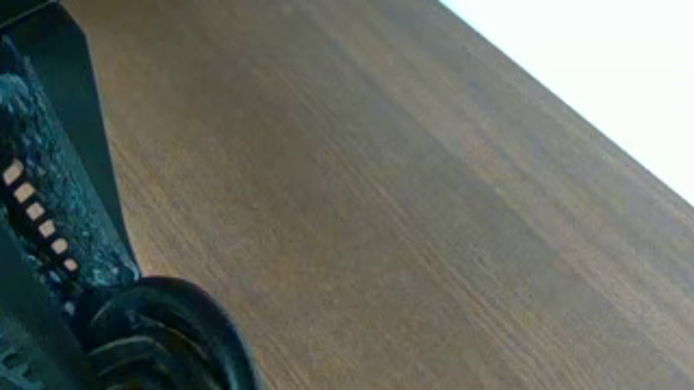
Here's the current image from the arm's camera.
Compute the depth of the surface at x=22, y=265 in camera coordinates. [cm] about 11.9 centimeters
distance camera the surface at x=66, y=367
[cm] about 12.8 centimeters
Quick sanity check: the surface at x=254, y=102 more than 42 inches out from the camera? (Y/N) N
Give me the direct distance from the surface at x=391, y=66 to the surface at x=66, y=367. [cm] about 61.7 centimeters
